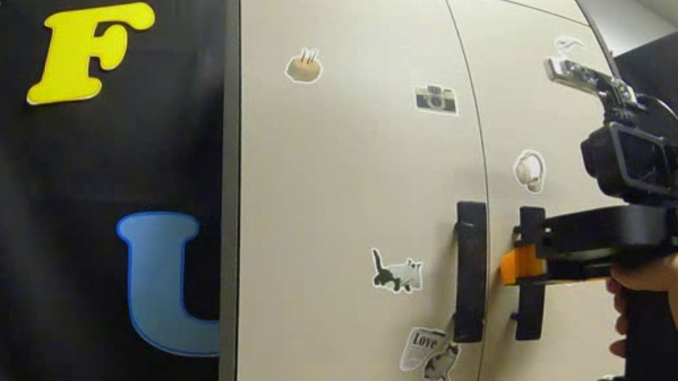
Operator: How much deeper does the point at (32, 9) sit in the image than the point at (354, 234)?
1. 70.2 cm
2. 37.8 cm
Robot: 2. 37.8 cm
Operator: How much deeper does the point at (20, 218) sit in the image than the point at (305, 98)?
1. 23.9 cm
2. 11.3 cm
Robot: 1. 23.9 cm
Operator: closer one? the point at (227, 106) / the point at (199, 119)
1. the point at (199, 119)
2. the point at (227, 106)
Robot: 2. the point at (227, 106)
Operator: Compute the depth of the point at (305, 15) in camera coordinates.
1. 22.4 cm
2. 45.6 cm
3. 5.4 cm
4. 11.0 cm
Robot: 2. 45.6 cm
